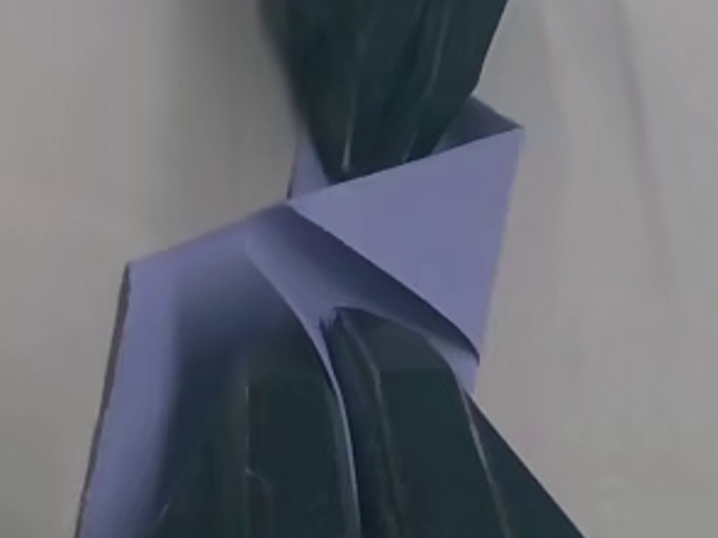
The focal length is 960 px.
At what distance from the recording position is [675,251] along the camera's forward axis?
20.4 centimetres

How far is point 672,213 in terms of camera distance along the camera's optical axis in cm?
21.0

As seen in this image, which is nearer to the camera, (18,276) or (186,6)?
(18,276)

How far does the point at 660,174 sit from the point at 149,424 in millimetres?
150

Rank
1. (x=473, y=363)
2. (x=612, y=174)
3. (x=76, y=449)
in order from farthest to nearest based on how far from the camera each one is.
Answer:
(x=612, y=174), (x=473, y=363), (x=76, y=449)

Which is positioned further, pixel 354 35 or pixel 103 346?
pixel 354 35

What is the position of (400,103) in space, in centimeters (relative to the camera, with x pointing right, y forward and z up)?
(0.6, 13.5, 2.3)

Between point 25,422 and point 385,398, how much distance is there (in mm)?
38

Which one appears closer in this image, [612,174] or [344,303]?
[344,303]

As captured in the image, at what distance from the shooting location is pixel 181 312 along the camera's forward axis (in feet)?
0.334

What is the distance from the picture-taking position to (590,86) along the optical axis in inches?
8.03

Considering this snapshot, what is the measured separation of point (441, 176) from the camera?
13.6cm

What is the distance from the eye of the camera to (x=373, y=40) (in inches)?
5.12

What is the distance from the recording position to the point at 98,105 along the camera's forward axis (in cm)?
11.1

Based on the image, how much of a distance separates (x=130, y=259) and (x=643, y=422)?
4.07 inches

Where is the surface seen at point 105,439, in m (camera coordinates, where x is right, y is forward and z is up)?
(-0.025, 0.094, -0.017)

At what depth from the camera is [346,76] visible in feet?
0.432

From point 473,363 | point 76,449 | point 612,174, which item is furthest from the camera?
point 612,174

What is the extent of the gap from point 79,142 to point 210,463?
2.01 inches

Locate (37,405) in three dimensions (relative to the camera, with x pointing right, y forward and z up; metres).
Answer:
(-0.032, 0.091, -0.013)

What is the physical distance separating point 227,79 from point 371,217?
1.15 inches

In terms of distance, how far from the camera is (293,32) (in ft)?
0.454
